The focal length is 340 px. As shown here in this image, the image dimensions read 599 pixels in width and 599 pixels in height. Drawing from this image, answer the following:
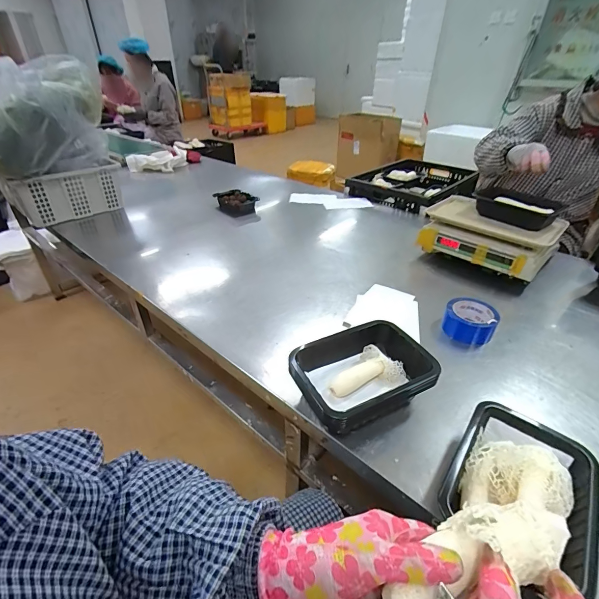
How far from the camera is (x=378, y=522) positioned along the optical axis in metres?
0.261

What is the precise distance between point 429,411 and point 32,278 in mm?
1965

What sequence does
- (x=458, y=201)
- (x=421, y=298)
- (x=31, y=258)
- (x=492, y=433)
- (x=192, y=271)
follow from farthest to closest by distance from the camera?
(x=31, y=258) > (x=192, y=271) > (x=458, y=201) > (x=421, y=298) > (x=492, y=433)

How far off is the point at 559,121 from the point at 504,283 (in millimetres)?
711

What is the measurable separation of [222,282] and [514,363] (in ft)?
3.068

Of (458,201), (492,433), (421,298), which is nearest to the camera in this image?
(492,433)

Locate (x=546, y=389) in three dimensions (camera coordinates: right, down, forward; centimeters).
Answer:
(45.8, 16.7, 62.4)

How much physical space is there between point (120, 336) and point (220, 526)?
5.458 ft

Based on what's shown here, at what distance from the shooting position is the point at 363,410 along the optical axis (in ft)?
1.564

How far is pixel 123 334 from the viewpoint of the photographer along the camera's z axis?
1.694 m

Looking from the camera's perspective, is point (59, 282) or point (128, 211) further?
point (59, 282)

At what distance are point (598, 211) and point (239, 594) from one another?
1671 millimetres

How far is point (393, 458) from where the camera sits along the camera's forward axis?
1.666 feet

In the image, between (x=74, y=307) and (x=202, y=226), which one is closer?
(x=202, y=226)

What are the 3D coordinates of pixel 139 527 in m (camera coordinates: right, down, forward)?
(-0.125, 0.178, 0.263)

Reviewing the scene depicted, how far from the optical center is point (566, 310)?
86.4 centimetres

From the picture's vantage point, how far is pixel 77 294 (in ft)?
5.845

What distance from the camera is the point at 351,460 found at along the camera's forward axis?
0.518 metres

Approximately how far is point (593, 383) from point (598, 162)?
974 mm

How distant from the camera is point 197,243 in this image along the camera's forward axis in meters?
1.248

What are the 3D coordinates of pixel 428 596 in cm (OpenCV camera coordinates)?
(8.6, 19.8, 22.4)

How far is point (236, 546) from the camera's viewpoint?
9.35 inches

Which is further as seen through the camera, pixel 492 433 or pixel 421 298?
pixel 421 298
